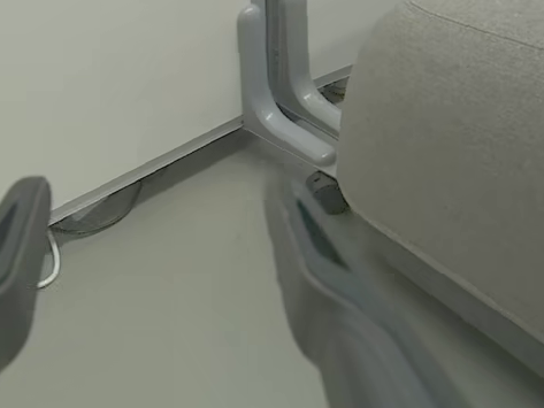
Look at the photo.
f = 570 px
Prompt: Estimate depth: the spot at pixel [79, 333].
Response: Approximately 632 millimeters.

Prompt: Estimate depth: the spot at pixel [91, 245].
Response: Approximately 736 millimeters.

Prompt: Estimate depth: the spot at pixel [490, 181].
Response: Approximately 454 millimeters.

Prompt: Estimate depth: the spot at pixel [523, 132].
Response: Approximately 419 millimeters.

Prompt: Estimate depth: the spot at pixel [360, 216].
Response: Approximately 600 millimeters.

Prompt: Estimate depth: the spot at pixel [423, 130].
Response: Approximately 486 millimeters.

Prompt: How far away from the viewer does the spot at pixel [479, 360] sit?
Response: Approximately 612 millimeters.

